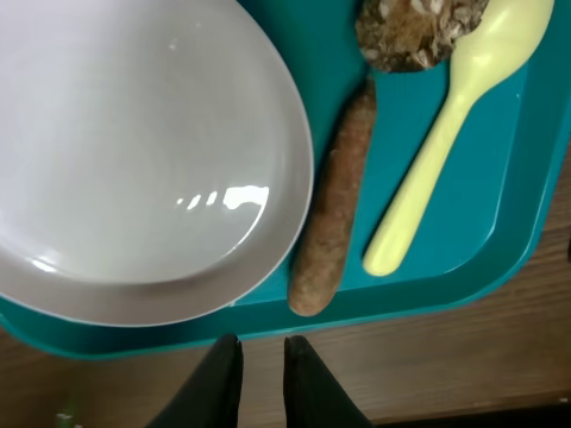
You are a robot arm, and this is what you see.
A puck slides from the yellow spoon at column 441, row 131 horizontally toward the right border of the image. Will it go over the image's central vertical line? no
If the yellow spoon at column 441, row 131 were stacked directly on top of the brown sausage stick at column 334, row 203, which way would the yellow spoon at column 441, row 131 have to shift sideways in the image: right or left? left
